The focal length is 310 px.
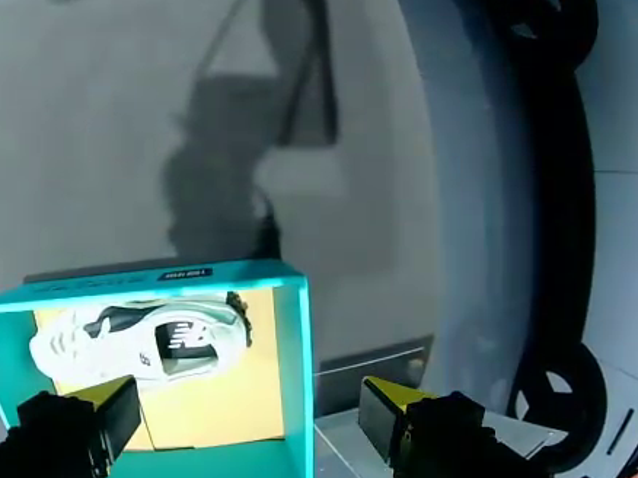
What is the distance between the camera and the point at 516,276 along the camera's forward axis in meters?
1.525

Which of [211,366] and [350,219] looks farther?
[350,219]

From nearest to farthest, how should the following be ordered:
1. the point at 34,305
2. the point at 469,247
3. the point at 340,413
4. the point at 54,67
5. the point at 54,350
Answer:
the point at 34,305
the point at 54,350
the point at 54,67
the point at 340,413
the point at 469,247

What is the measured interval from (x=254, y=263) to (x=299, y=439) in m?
0.222

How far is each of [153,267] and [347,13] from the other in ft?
1.614

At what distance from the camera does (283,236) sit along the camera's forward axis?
0.399m

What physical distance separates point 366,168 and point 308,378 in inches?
11.49

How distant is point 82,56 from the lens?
28.8 centimetres

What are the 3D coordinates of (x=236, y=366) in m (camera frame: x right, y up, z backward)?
(-0.109, -0.173, -0.383)

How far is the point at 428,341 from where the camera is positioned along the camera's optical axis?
49.7 cm

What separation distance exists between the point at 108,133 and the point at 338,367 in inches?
18.49

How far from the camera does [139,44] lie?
316mm

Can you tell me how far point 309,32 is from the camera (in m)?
0.393

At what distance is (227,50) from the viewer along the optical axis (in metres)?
0.358

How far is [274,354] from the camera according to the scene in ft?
1.316

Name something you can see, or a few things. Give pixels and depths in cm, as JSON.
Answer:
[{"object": "teal shoebox", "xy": [302, 362], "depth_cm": 27.8}, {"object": "dark grey table", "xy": [101, 85], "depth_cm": 30.5}, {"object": "sneaker", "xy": [144, 338], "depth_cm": 25.3}]

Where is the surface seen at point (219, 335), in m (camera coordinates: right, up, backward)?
(-0.091, -0.089, -0.264)

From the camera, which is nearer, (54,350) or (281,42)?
(54,350)
